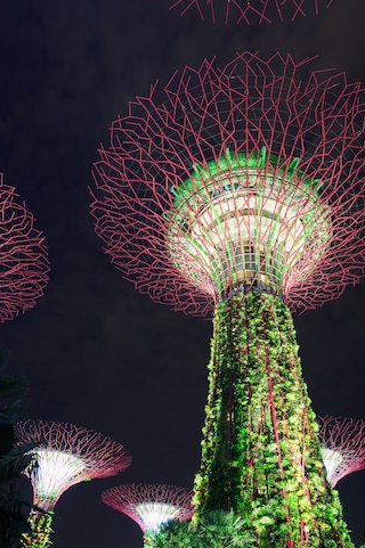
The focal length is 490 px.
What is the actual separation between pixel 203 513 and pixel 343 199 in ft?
45.2

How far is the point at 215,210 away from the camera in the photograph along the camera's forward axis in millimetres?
22337

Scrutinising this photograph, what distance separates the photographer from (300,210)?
21630 millimetres

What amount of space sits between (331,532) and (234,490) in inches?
133

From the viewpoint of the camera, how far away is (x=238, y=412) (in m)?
17.9

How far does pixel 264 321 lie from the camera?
20108mm

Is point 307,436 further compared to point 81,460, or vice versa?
point 81,460

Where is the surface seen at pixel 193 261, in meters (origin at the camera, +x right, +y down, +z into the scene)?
(0.53, -0.60, 23.18)

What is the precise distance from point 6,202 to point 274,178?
10.4 m

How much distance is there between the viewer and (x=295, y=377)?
61.5ft

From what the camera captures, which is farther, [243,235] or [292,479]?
[243,235]

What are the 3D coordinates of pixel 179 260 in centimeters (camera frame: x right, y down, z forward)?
(-12, -67, 2372)

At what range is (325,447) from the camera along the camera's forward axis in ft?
111

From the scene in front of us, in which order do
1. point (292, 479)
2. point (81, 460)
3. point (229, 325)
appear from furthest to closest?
point (81, 460)
point (229, 325)
point (292, 479)

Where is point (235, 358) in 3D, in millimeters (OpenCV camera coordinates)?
(2131, 3372, 19463)

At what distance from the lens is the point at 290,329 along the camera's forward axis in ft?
66.7

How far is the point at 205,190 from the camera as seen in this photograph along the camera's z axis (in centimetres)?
2214

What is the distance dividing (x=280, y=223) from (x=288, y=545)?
1245 cm

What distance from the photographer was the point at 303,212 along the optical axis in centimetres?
2143

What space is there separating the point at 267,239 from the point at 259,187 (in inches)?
100

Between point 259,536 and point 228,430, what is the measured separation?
3.80 m

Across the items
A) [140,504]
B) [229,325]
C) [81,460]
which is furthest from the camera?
[140,504]

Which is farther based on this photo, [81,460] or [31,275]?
[81,460]
